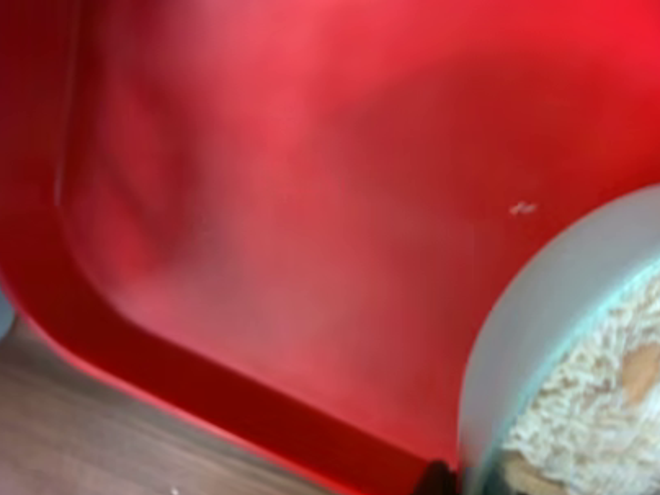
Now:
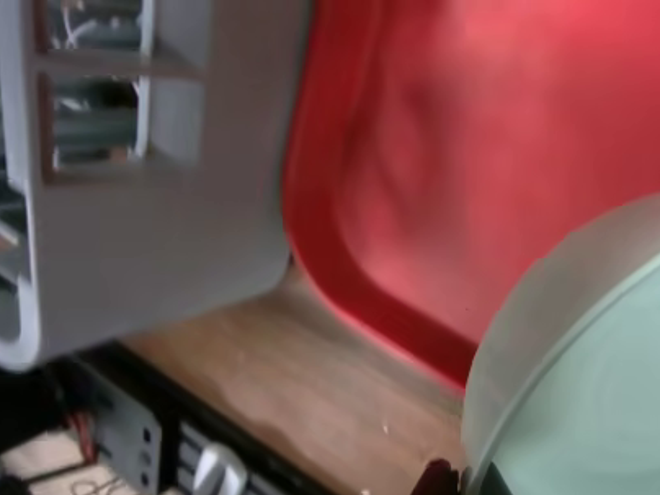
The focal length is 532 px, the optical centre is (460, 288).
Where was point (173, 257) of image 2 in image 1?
out of view
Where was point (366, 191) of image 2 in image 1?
[104, 211]
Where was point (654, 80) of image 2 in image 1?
[423, 72]
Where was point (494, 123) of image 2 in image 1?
[249, 123]
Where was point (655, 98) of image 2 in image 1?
[428, 93]
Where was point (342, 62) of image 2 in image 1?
[36, 44]
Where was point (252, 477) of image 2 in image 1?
out of view
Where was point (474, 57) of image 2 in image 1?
[214, 42]
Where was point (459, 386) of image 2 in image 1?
[245, 438]
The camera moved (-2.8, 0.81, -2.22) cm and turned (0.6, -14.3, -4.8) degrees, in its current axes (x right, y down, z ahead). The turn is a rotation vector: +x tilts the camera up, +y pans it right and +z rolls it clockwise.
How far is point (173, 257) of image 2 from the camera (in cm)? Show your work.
Match in image 1: out of view, so can't triangulate
Depth ~ 18.4 cm
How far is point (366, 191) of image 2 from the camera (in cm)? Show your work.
Match in image 1: (104, 211)
Lens distortion: small
Without the rotation = (104, 211) rotated by (-0.6, 14.3, 4.8) degrees = (278, 205)
Shift in x = 278 - 366 = -88 px
Pixels from centre = 278 - 460 = -182 px
Depth = (focal length * move right - pixels from centre * move ahead) / shift = (532 * (-2.8) - (-182) * (-2.22)) / (-88) = (-1489.6 - 404.04) / (-88) = -1893.64 / (-88) = 21.5 cm
